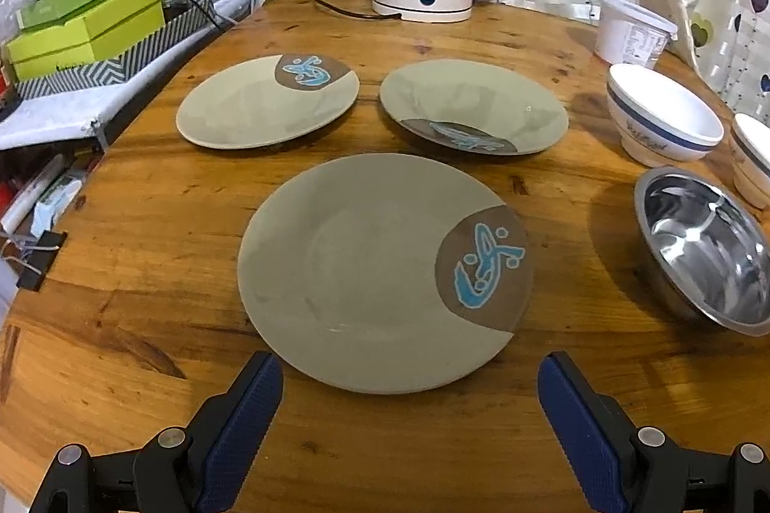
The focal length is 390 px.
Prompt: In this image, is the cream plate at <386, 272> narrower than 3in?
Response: No.

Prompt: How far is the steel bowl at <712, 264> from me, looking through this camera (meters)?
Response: 0.209m or so.

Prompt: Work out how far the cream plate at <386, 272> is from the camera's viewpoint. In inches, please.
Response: 7.8in from the camera.

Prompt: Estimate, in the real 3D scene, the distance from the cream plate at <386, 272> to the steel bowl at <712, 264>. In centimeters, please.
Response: Somewhere around 22.0cm.

